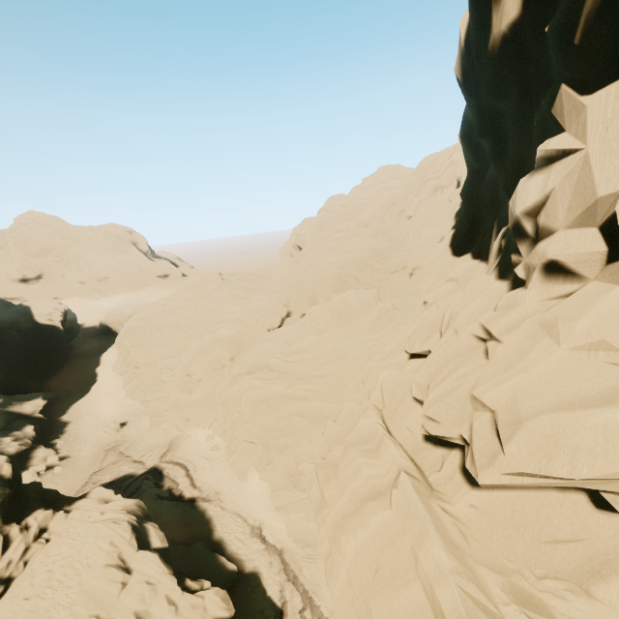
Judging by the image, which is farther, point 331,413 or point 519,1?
point 331,413

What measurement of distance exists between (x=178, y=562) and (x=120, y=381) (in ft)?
117

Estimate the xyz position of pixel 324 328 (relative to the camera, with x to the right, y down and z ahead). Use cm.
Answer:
(150, 189, 3105)

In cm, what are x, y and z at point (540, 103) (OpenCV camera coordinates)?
(446, -399, 598)

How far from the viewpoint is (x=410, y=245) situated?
36594 millimetres

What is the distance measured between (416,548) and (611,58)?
28.1 feet

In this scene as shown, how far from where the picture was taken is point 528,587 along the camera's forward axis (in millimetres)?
5609

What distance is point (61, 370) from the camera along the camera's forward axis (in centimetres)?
5222

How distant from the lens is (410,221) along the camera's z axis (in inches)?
1469

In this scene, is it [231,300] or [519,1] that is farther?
[231,300]

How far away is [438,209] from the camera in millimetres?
34469

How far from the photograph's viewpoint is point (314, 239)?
43906 millimetres

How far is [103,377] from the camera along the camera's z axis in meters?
51.2

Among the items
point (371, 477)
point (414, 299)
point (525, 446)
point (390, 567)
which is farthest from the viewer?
point (414, 299)

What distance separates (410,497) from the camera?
6.32 metres

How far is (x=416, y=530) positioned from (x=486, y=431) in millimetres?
2535

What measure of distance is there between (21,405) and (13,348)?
46.5 ft

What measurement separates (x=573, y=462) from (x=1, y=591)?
2525 centimetres

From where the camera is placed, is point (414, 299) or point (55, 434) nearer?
point (414, 299)

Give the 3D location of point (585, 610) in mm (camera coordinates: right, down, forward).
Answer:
(4694, 5122, 5262)

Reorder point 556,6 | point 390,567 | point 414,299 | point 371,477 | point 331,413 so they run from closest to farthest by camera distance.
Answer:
1. point 556,6
2. point 390,567
3. point 371,477
4. point 331,413
5. point 414,299

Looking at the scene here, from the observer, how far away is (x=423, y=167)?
39875 millimetres

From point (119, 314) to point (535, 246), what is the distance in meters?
77.3
